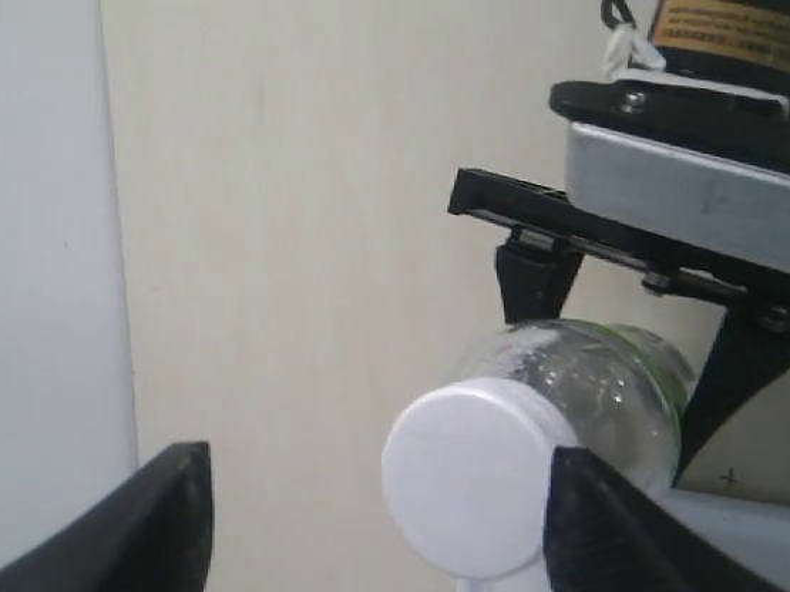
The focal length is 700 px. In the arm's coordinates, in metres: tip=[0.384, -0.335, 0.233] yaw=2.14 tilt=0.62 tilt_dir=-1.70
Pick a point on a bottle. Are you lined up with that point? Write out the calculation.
Bottle: at (481, 461)
Going straight down, the gripper lands at: (447, 469)
Error right in the image ≈ 0.007 m
Error up in the image ≈ 0.002 m
Image right, in the arm's axes = (cos(yaw), sin(yaw)) = (cos(2.14), sin(2.14)) = (-0.539, 0.842)
Image up, in the arm's axes = (-sin(yaw), cos(yaw)) = (-0.842, -0.539)
Move = error right * image right + error up * image up = 0.007 * (-0.539, 0.842) + 0.002 * (-0.842, -0.539) = (-0.005, 0.005) m
New position = tip + move = (0.384, -0.335) + (-0.005, 0.005) = (0.379, -0.330) m
Distance to move = sqrt((-0.005)^2 + 0.005^2) = 0.007 m
Lined up (within 0.02 m)? 0.007 < 0.02, so yes
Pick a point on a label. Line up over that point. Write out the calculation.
Label: at (785, 43)
Going straight down, the gripper lands at: (447, 469)
Error right in the image ≈ 0.063 m
Error up in the image ≈ 0.114 m
Image right, in the arm's axes = (cos(yaw), sin(yaw)) = (cos(2.14), sin(2.14)) = (-0.539, 0.842)
Image up, in the arm's axes = (-sin(yaw), cos(yaw)) = (-0.842, -0.539)
Move = error right * image right + error up * image up = 0.063 * (-0.539, 0.842) + 0.114 * (-0.842, -0.539) = (-0.130, -0.008) m
New position = tip + move = (0.384, -0.335) + (-0.130, -0.008) = (0.254, -0.343) m
Distance to move = sqrt((-0.130)^2 + (-0.008)^2) = 0.130 m
Already lined up (within 0.02 m)? 0.130 >= 0.02, so no
